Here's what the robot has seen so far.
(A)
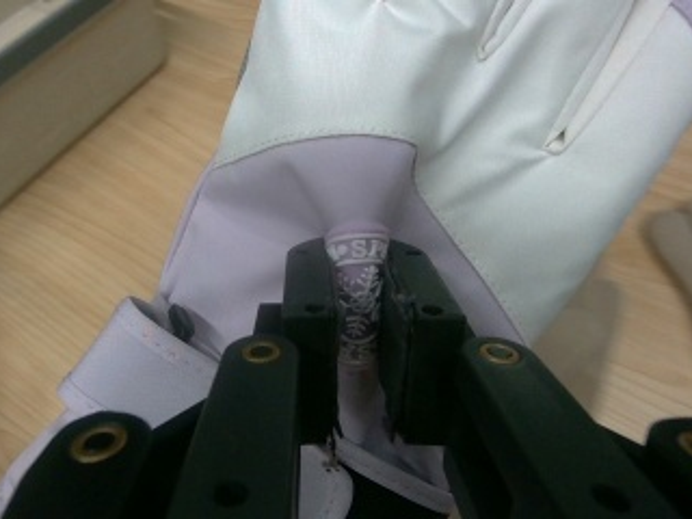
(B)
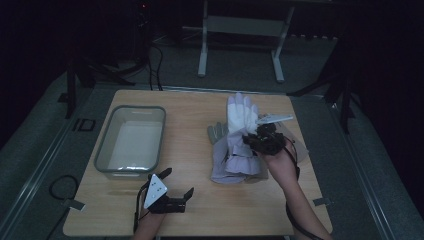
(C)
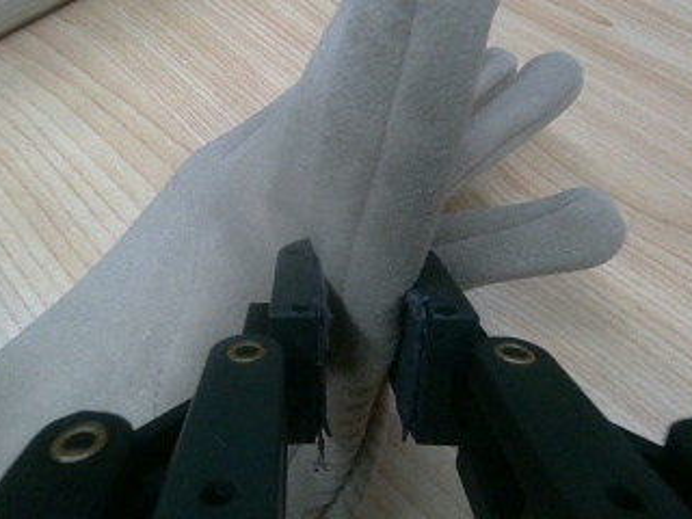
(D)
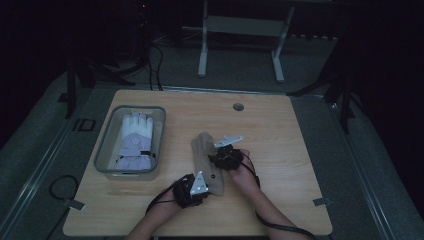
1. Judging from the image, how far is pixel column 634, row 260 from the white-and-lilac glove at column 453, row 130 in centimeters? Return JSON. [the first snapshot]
{"result_cm": 23.2}
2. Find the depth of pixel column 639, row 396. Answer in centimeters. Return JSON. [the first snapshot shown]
{"result_cm": 25.6}
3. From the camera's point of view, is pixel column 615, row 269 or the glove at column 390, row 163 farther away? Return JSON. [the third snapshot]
{"result": "pixel column 615, row 269"}
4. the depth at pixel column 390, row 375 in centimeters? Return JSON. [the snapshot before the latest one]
{"result_cm": 9.0}
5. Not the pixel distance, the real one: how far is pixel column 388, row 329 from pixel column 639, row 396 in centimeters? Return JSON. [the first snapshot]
{"result_cm": 22.7}
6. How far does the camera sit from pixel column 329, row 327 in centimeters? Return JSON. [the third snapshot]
{"result_cm": 8.6}
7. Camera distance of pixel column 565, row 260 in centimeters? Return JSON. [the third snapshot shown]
{"result_cm": 9.6}
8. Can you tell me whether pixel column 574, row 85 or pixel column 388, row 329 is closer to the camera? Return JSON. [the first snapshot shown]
{"result": "pixel column 388, row 329"}
